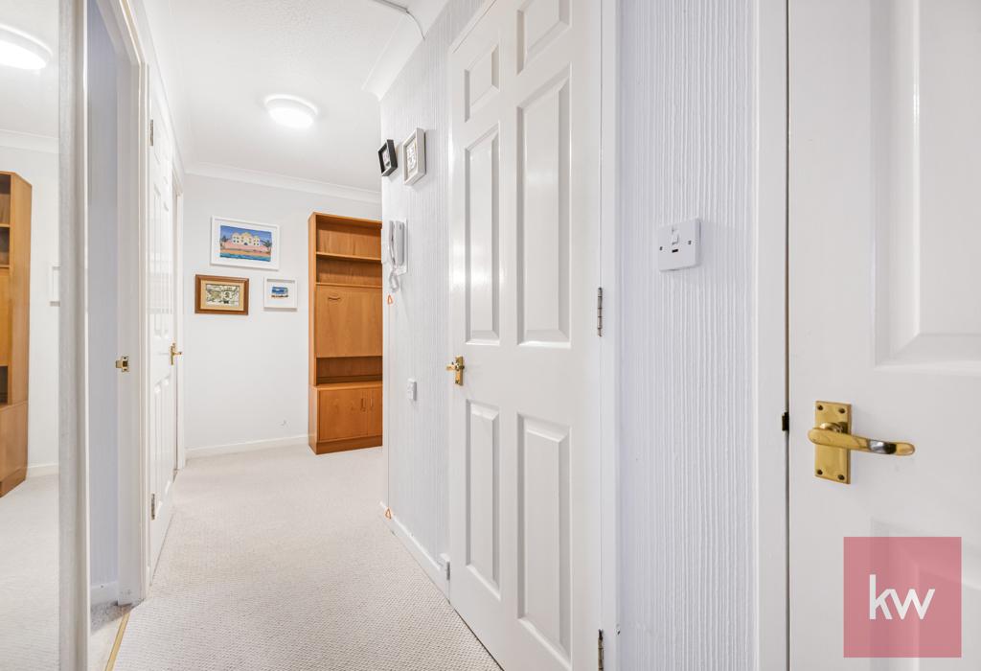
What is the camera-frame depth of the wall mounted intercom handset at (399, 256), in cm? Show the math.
Edge pixels: (397, 220), (396, 293)
Real size across the view ~ 38.5 cm
Apparent size = sqrt((397 - 396)**2 + (293 - 220)**2) = 73 px
Focal length ~ 440 px
Distance = focal length * real size / apparent size = 440 * 38.5 / 73 = 232.1 cm
